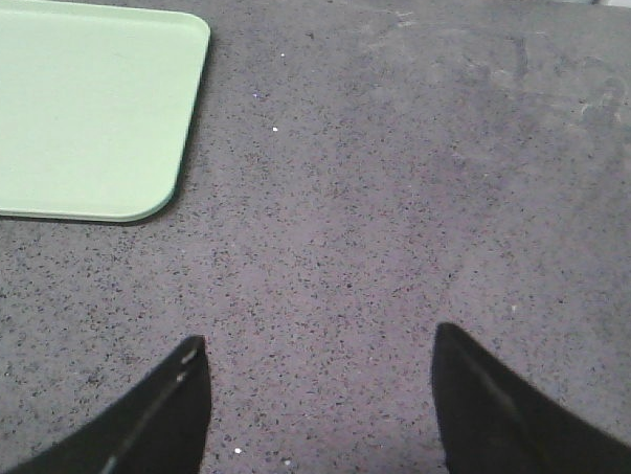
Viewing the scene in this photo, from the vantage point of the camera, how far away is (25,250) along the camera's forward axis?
0.35m

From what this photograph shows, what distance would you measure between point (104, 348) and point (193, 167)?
15.7 cm

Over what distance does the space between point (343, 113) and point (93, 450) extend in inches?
16.57

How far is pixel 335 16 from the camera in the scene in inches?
22.10

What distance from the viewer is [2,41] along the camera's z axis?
1.584 feet

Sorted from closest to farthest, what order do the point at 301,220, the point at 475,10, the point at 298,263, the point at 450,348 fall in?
1. the point at 450,348
2. the point at 298,263
3. the point at 301,220
4. the point at 475,10

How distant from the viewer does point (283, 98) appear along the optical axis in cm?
47.0

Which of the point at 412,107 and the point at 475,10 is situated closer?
the point at 412,107

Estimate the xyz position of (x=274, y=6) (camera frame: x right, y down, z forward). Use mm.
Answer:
(-45, -252, 563)

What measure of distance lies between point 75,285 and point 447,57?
41.1cm

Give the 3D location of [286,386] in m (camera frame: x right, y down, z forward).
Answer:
(-0.017, 0.089, 0.309)

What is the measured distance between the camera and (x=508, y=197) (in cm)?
41.8

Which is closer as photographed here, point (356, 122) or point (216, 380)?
point (216, 380)

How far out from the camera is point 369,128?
1.494 ft

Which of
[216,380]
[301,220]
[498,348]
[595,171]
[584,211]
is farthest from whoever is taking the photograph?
[595,171]

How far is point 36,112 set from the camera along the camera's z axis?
42.9 cm

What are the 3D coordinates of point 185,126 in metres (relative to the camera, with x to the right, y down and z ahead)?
(-0.107, -0.091, 0.423)

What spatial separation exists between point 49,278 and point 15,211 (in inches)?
2.43

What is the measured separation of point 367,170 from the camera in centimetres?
42.4

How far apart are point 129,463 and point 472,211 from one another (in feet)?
1.21

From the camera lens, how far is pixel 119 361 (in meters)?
0.31

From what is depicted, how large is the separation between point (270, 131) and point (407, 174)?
0.12m

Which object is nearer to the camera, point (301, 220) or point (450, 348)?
point (450, 348)
